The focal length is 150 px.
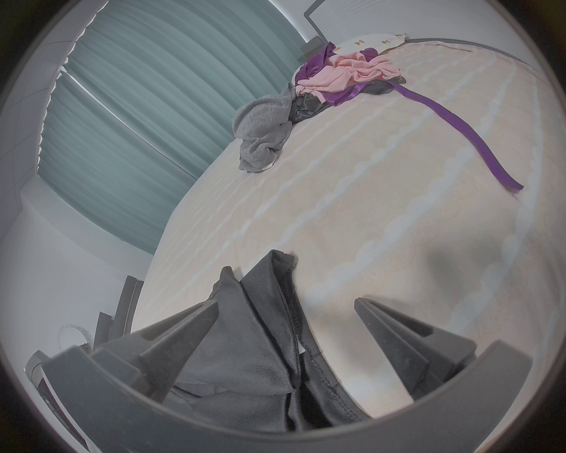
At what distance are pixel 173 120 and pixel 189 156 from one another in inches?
15.66

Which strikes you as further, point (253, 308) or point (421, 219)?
point (253, 308)

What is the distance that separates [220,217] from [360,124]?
0.33 meters

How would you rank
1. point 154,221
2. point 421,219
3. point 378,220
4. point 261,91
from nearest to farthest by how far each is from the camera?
point 421,219 < point 378,220 < point 261,91 < point 154,221

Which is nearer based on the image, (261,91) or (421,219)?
(421,219)

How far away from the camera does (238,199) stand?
0.32 meters

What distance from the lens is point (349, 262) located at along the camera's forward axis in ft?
0.38

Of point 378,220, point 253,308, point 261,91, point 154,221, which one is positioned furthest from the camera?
point 154,221

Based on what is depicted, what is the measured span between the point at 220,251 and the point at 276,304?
0.17 metres

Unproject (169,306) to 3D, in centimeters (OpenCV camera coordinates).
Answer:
(-28.3, 20.1, 30.2)

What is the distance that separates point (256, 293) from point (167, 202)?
2055mm

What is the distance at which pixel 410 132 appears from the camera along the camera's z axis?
0.13 m

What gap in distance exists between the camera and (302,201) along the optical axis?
190 mm

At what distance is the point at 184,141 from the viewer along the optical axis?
1219 mm

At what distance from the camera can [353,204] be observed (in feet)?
0.46

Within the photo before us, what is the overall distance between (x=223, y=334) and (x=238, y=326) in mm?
29

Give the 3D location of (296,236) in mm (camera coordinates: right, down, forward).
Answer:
(15, 11, 166)

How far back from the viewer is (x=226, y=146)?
1379mm

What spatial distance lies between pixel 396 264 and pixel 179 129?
1.77 m

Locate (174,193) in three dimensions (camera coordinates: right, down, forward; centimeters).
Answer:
(-128.0, -39.1, 155.2)

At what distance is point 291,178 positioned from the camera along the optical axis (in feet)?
0.76

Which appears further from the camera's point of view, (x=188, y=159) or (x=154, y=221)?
(x=154, y=221)

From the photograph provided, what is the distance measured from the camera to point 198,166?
1.43 meters
